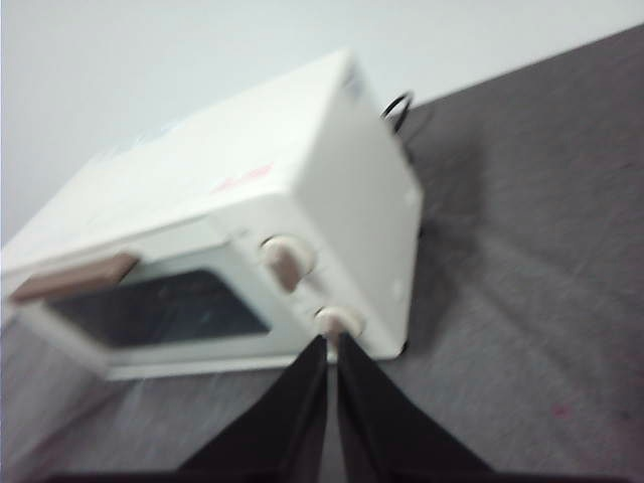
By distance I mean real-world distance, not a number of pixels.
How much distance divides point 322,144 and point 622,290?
9.58 inches

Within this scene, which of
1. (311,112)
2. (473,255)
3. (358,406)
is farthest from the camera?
(473,255)

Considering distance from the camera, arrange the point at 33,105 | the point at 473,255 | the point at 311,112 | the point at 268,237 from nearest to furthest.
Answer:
the point at 268,237 < the point at 311,112 < the point at 473,255 < the point at 33,105

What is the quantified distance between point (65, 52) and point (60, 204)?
37.1 centimetres

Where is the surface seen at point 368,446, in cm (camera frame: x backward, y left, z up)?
(-7.6, -0.6, -3.4)

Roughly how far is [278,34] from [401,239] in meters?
0.401

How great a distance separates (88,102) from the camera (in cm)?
73.6

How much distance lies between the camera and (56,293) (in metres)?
0.339

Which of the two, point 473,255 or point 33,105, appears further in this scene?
point 33,105

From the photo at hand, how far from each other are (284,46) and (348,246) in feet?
1.498

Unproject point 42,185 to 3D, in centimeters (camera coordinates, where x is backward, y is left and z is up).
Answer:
(-86.5, 54.4, 10.3)

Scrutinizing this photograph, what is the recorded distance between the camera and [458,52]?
629mm

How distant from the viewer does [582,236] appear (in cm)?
38.3

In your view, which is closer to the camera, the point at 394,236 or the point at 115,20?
the point at 394,236

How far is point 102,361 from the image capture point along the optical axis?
50.5 cm

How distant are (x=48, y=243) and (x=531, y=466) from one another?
390mm

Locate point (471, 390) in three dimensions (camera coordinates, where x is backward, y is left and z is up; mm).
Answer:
(-333, -103, -110)

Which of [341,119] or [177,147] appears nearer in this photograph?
[341,119]

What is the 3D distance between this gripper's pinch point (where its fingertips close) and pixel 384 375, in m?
0.029

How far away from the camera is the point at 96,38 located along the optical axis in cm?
66.3

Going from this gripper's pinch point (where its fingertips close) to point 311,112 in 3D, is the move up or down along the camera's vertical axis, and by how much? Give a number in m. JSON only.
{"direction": "up", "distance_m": 0.117}

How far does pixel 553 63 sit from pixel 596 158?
0.736 ft

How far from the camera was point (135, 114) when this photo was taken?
29.24 inches

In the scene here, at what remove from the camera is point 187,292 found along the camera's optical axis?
353mm

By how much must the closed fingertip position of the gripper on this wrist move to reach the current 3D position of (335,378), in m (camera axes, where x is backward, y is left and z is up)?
(-0.270, -0.004, -0.091)

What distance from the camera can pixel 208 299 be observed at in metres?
0.354

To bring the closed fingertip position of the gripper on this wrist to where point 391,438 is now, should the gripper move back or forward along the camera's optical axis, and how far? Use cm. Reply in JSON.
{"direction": "back", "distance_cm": 5.0}
